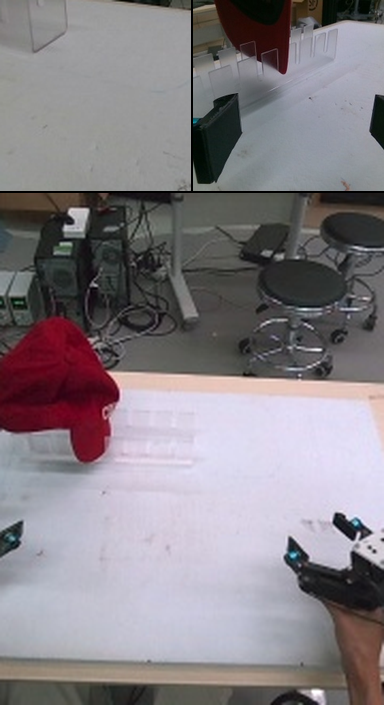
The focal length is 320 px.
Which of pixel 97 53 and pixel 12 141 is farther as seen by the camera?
pixel 97 53

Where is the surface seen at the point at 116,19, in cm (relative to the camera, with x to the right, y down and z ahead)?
(2.6, -9.6, 40.6)

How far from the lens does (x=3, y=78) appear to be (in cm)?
28.7

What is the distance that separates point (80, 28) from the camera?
38.3 cm

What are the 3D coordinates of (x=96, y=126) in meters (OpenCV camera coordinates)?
(0.000, 0.023, 0.231)

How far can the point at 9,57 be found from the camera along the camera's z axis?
320 mm

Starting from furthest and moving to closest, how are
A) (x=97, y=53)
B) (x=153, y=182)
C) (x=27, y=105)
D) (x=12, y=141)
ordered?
(x=97, y=53) → (x=27, y=105) → (x=12, y=141) → (x=153, y=182)

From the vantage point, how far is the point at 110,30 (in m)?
0.38

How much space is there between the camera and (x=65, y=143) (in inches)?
8.48

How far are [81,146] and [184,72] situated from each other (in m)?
0.13

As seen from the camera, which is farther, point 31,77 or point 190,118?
point 31,77

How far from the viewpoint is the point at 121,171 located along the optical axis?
195 mm

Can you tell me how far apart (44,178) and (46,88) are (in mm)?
100

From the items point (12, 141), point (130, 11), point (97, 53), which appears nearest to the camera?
point (12, 141)

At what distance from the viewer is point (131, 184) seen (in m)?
0.19

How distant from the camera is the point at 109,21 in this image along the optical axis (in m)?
0.40

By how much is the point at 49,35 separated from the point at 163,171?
21.8cm

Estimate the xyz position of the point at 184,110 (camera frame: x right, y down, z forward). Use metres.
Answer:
(0.067, 0.012, 0.247)

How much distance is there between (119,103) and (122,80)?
0.120ft

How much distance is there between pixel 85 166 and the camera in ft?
0.65

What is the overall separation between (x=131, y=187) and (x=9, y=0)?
21.6 cm

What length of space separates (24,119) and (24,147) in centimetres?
3.1

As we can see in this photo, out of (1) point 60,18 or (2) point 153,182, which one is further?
(1) point 60,18
